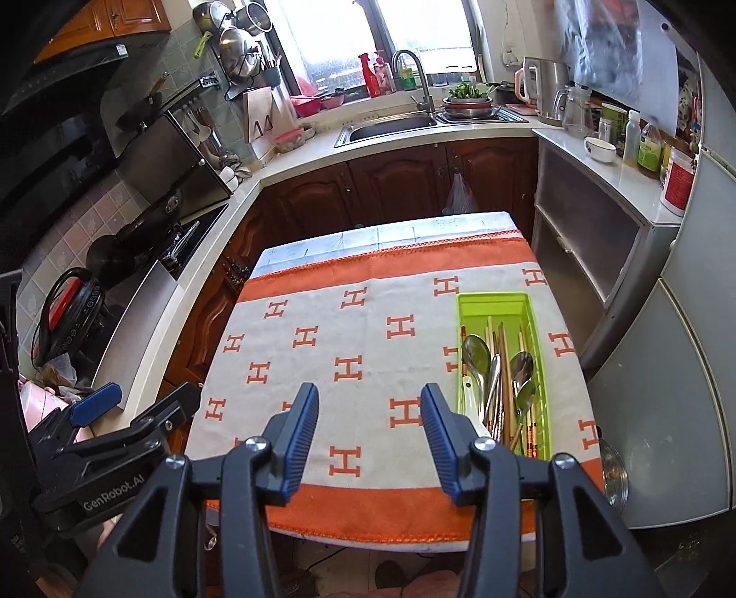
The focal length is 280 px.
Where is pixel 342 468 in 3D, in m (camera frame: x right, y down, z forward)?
(-0.036, 0.205, 0.342)

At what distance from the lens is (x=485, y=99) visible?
819 millimetres

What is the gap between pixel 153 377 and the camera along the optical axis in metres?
0.431

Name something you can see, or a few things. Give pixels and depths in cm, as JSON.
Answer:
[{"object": "white ceramic spoon", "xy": [471, 398], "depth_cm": 35.2}, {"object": "long lime-green plastic utensil tray", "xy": [495, 310], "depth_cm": 42.4}]

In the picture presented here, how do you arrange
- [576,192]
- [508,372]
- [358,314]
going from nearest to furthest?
[508,372]
[358,314]
[576,192]

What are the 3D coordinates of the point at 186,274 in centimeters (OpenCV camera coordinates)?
(-47.5, -10.9, 61.5)

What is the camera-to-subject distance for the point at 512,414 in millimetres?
312

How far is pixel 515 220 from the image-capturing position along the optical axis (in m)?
1.077

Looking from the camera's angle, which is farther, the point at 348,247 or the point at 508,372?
the point at 348,247

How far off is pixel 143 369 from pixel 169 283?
23.7 centimetres

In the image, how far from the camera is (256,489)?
0.065 m

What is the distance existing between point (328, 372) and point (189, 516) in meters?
0.394

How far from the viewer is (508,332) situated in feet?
1.322

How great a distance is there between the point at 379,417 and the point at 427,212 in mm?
927

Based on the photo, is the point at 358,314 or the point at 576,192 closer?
the point at 358,314

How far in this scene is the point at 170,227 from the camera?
718mm

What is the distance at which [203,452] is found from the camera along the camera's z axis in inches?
15.58

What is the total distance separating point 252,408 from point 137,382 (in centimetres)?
27.1
